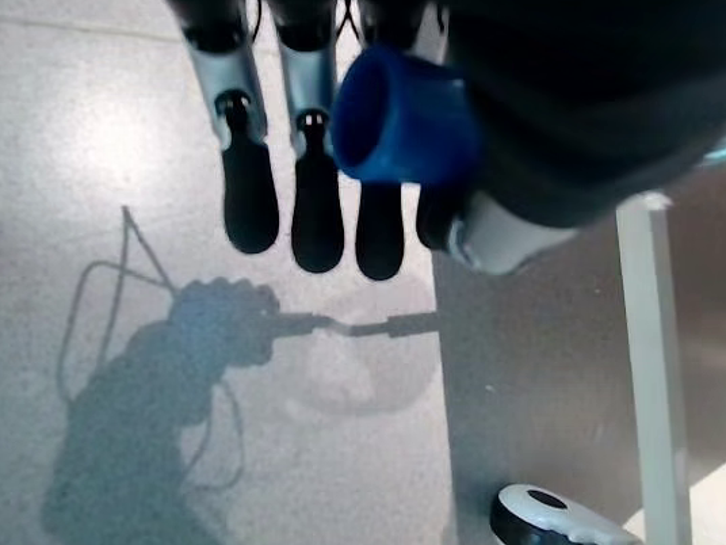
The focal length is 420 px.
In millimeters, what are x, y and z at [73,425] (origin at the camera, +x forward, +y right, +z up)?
(348, -238, -126)

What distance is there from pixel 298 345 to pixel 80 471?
0.215m

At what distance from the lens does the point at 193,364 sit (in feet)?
1.318

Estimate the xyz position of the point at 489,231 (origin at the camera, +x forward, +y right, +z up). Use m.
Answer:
(0.106, 0.032, 0.010)

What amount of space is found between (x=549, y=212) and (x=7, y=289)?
41.0 cm

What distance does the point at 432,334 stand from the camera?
0.553m

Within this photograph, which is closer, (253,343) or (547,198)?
(547,198)

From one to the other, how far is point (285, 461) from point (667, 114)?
455 mm

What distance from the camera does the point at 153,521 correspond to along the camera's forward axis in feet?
1.211

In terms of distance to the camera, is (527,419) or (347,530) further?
(527,419)

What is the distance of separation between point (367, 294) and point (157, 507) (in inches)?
11.43

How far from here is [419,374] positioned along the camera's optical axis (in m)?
0.539

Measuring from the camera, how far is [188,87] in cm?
42.5

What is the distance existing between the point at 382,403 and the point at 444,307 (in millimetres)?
150

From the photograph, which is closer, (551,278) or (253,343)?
(253,343)

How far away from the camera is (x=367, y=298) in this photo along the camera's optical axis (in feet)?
1.648

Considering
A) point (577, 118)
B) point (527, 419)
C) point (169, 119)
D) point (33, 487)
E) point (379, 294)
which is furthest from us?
point (527, 419)

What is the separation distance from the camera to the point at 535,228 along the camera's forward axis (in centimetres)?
9.2

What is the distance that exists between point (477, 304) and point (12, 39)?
0.559m

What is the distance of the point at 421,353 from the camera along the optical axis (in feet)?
1.780

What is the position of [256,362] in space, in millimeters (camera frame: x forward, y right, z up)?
(435, -110, -93)

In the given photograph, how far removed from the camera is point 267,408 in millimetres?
435

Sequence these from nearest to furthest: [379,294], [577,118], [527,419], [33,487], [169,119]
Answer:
[577,118], [33,487], [169,119], [379,294], [527,419]
